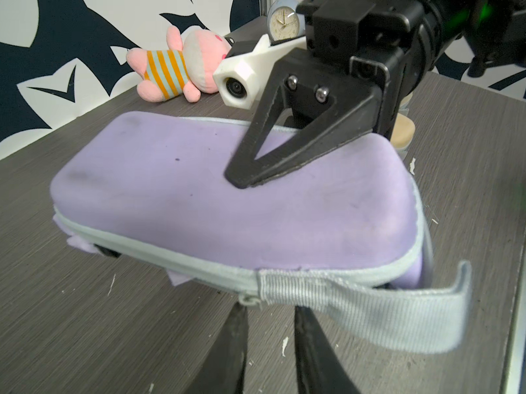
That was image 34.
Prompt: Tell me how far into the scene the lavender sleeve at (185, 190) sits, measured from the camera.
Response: ~113 millimetres

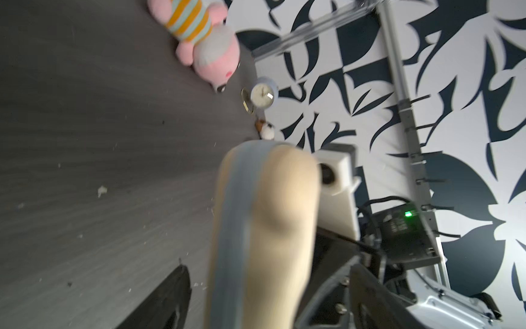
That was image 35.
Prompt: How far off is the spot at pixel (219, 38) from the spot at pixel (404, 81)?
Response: ~562 millimetres

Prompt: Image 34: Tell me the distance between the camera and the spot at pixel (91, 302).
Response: ~260 millimetres

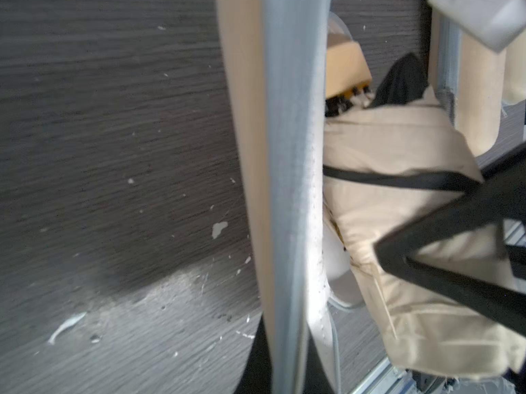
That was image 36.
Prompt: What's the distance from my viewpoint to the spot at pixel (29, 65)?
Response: ~92 millimetres

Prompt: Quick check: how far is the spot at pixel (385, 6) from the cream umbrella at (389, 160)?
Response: ~148 millimetres

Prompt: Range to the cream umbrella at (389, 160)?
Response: ~93 millimetres

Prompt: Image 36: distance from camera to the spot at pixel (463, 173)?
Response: ~83 millimetres

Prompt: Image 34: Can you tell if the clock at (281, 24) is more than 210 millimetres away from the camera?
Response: yes

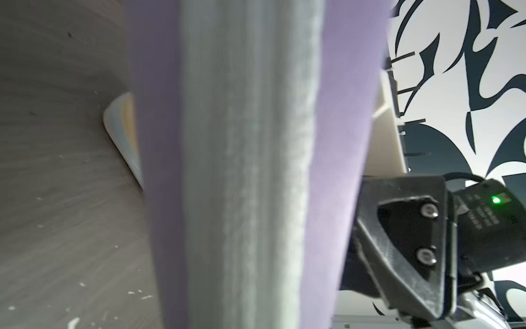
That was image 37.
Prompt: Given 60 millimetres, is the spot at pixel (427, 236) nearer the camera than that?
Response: no

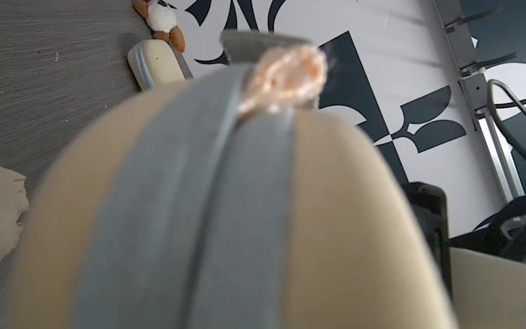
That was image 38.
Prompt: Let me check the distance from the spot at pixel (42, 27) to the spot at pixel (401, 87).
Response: ~605 millimetres

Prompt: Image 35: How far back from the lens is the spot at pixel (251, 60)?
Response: ~721 millimetres

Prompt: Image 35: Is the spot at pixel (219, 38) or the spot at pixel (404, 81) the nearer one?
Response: the spot at pixel (219, 38)

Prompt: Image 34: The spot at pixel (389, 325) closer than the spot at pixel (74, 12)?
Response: yes

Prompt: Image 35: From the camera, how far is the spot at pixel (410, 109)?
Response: ~609 millimetres

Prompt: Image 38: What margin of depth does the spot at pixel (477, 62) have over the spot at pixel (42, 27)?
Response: ~300 millimetres

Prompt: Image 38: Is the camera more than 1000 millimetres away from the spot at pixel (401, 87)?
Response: no

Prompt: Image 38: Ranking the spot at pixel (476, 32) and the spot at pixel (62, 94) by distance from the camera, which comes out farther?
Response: the spot at pixel (476, 32)

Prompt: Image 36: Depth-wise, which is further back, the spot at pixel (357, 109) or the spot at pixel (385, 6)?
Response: the spot at pixel (385, 6)

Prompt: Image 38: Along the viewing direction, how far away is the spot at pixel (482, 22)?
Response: ~634 millimetres

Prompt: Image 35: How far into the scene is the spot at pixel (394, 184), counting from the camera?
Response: ~661 millimetres

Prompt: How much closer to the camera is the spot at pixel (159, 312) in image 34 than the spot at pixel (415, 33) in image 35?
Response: 355 millimetres

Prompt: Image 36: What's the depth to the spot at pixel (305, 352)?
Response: ~67 millimetres

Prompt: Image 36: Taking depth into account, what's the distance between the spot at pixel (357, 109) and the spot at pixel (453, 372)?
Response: ~112 millimetres

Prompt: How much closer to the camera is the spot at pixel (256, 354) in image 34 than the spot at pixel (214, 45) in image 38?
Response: 493 millimetres

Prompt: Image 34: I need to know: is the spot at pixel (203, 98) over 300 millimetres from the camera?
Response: yes

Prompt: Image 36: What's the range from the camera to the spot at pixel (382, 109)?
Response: ~93 millimetres

